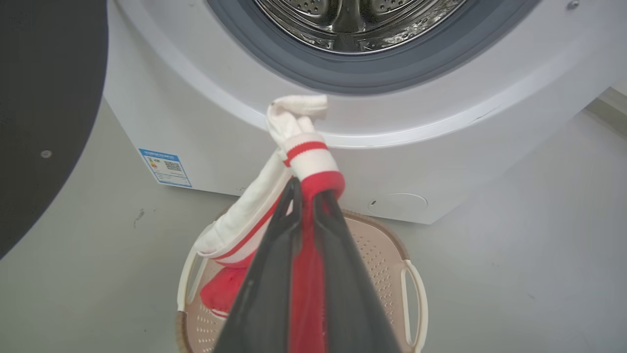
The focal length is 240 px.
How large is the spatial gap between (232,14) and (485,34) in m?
0.26

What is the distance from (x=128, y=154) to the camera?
22.31 inches

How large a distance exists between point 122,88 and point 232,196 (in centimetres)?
29.3

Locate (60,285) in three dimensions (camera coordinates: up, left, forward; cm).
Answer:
(-20.1, 44.1, 39.7)

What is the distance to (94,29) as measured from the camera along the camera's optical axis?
194mm

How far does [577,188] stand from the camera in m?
0.74

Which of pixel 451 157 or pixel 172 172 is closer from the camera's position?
pixel 451 157

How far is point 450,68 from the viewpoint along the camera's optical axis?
10.63 inches

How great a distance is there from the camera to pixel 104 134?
58.9cm

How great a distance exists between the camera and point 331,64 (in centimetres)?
31.0

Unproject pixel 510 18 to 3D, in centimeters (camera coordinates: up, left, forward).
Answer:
(14.8, -19.3, 22.4)

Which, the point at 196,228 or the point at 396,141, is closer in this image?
the point at 396,141

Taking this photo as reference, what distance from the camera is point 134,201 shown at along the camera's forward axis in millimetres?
504

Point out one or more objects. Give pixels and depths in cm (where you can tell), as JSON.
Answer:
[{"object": "red garment", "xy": [305, 275]}, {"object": "white cuff", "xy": [314, 164], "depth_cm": 10.0}]

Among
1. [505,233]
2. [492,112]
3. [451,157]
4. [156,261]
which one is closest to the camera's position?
[492,112]

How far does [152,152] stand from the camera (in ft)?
1.36

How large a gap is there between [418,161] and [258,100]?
0.26 meters

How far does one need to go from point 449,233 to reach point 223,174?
0.53 m
